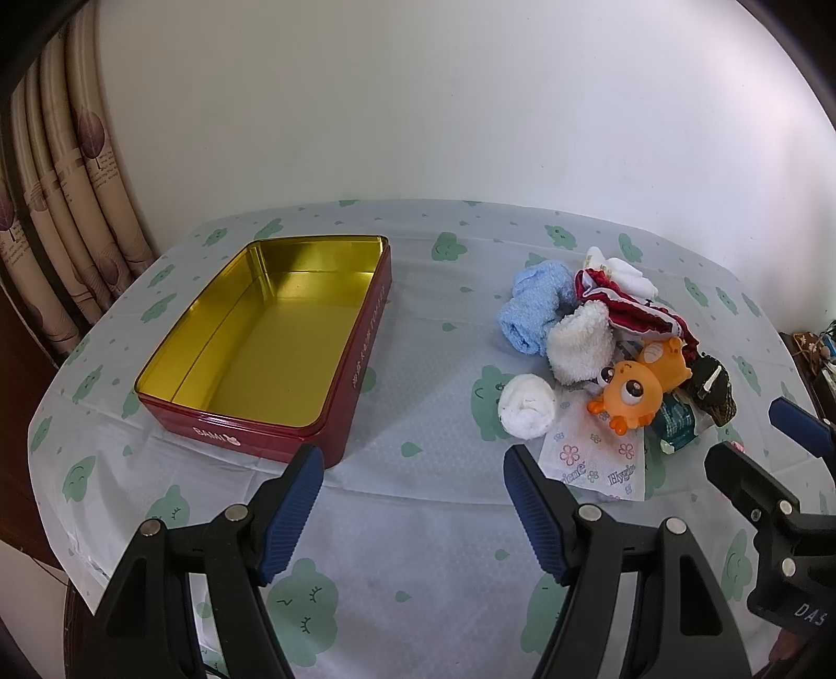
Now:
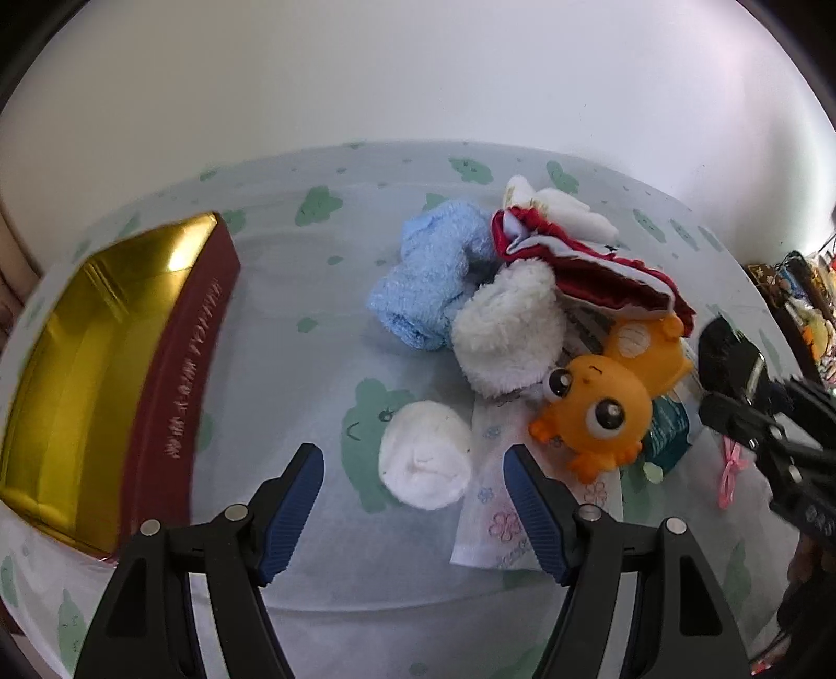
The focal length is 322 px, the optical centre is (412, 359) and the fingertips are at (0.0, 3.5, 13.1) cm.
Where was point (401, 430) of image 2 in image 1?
[516, 385]
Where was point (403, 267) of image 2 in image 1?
[519, 299]
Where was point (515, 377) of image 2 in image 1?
[581, 370]
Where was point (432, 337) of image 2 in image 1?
[532, 345]
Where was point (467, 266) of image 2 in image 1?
[558, 303]
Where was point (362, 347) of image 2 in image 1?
[487, 347]
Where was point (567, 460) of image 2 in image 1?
[609, 427]
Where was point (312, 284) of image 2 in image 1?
[449, 302]
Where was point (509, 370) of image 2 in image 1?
[578, 364]
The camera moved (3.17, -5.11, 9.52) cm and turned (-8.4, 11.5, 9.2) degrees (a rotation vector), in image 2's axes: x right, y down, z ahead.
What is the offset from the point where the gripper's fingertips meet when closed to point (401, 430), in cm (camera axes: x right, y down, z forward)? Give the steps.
In image 1: (516, 385)
Lens distortion: small
Corrected for the turn = (516, 385) rotated by (8.4, -11.5, -9.2) degrees = (447, 326)
Disparity in y = 326 - 430 = -104 px
Pixels from centre = 326 - 359 = -33 px
Depth = (focal length × move down - pixels from centre × move ahead) / disparity = (322 × (-5.11) - (-33) × 9.52) / (-104) = (-1645.42 - (-314.16)) / (-104) = -1331.26 / (-104) = 12.8 cm
Right of the camera = (x - centre x) × depth / focal length = (401 - 412) × 12.8 / 322 = -0.4 cm
Down from the camera = (y - centre y) × depth / focal length = (430 - 359) × 12.8 / 322 = 2.8 cm
Offset = (right, down, depth) - fingertips = (-0.4, 2.8, 12.8) - (0.0, 3.5, 13.1) = (-0.4, -0.7, -0.3) cm
Between the fingers? yes
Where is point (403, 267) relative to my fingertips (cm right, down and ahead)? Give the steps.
In image 1: (519, 299)
Lens distortion: too large to triangulate
Depth ≈ 16.9 cm
Right of the camera ≈ -0.5 cm
Down from the camera ≈ -5.0 cm
Offset = (right, down, depth) - fingertips = (-0.5, -5.0, 16.9) - (0.0, 3.5, 13.1) = (-0.5, -8.5, 3.8) cm
Between the fingers? no
